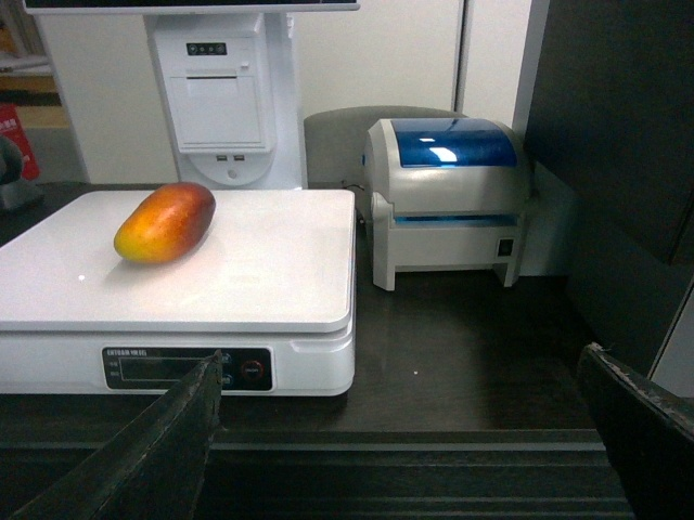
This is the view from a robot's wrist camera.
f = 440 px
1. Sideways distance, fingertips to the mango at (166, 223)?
17.7 centimeters to the left
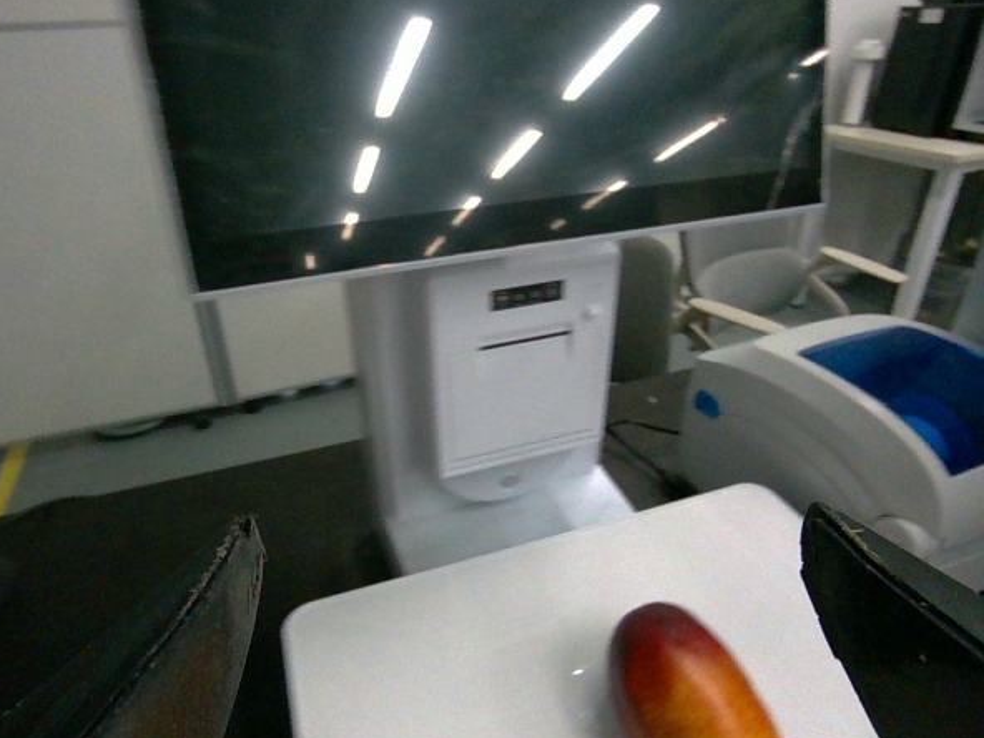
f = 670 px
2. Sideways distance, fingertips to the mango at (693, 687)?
9.5 centimeters to the right
